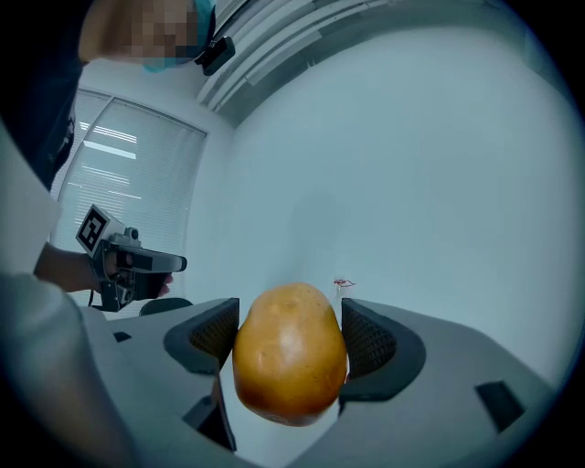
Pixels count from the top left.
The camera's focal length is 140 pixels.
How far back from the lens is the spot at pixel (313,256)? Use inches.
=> 22.9 in from the camera.
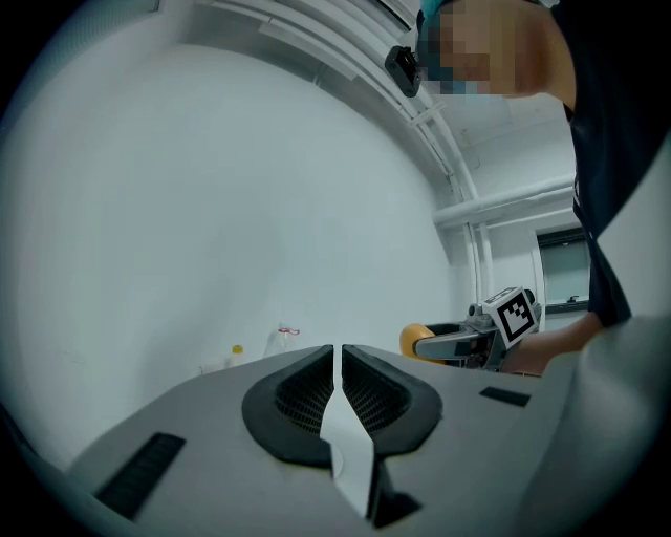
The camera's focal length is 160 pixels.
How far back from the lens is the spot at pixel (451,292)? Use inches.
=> 71.6 in from the camera.
